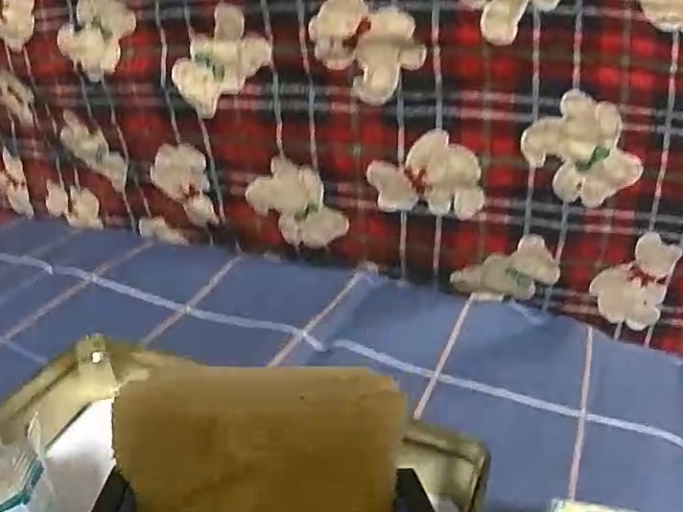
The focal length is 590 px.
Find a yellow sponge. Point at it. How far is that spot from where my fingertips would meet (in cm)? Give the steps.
Where the fingertips would meet: at (264, 492), depth ≈ 12.9 cm
Yellow sponge: at (265, 473), depth ≈ 10.6 cm
Forward = object depth − fingertip depth = 10.6 − 12.9 = -2.3 cm
Right of the fingertips ≈ 0.0 cm
Down from the fingertips ≈ -1.0 cm
Total distance = √(forward² + right² + down²) = √((-2.3)² + 0.0² + (-1.0)²) = 2.5 cm
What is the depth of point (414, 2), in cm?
29.4
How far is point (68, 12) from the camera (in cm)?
39.6
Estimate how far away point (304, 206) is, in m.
0.413
